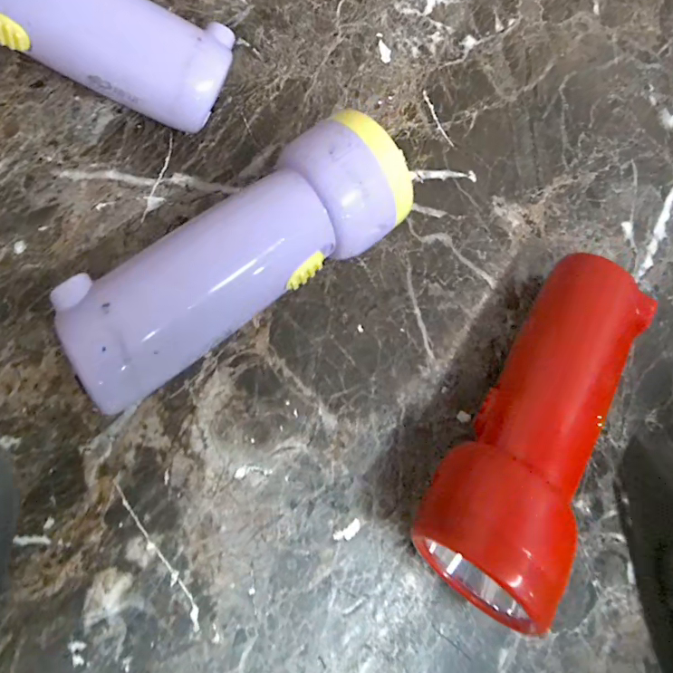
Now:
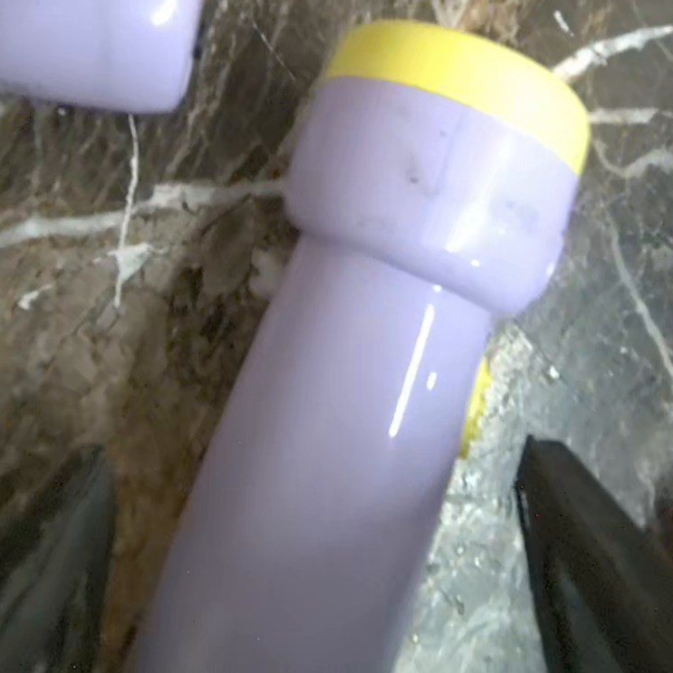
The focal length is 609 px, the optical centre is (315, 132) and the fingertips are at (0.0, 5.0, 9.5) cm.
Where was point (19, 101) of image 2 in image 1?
[121, 115]
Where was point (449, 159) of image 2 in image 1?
[349, 154]
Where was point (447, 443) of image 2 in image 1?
[288, 275]
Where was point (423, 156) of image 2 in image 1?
[338, 146]
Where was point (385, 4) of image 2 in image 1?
[310, 121]
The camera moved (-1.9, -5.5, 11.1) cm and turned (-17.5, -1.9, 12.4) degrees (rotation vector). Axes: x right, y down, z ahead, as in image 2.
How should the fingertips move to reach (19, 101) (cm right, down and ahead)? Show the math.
Same point in image 1: (121, 115)
Lens distortion: small
Corrected for the turn = (121, 115) rotated by (17.5, 1.9, -12.4) degrees = (115, -33)
Disparity in y = -33 - 101 = -134 px
Pixels from centre = -33 - 132 = -165 px
Depth = (focal length * move down - pixels from centre * move ahead) / disparity = (609 * (-5.5) - (-165) * 11.1) / (-134) = (-3349.5 - (-1831.5)) / (-134) = -1518 / (-134) = 11.3 cm
Right of the camera = (x - centre x) * depth / focal length = (19 - 315) * 11.3 / 609 = -5.5 cm
Down from the camera = (y - centre y) * depth / focal length = (101 - 132) * 11.3 / 609 = -0.6 cm
From the fingertips = (right, down, depth) - fingertips = (-5.5, -0.6, 11.3) - (0.0, 5.0, 9.5) = (-5.5, -5.6, 1.8) cm
Between the fingers? no
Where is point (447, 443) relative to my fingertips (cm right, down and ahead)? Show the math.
Same point in image 1: (288, 275)
Lens distortion: small
Corrected for the turn = (288, 275) rotated by (17.5, 1.9, -12.4) degrees = (319, 88)
Disparity in y = 88 - 443 = -355 px
Pixels from centre = 88 - 132 = -44 px
Depth = (focal length * move down - pixels from centre * move ahead) / disparity = (609 * (-5.5) - (-44) * 11.1) / (-355) = (-3349.5 - (-488.4)) / (-355) = -2861.1 / (-355) = 8.1 cm
Right of the camera ~ 1.8 cm
Down from the camera ~ 3.8 cm
From the fingertips = (right, down, depth) - fingertips = (1.8, 3.8, 8.1) - (0.0, 5.0, 9.5) = (1.8, -1.2, -1.4) cm
Between the fingers? maybe
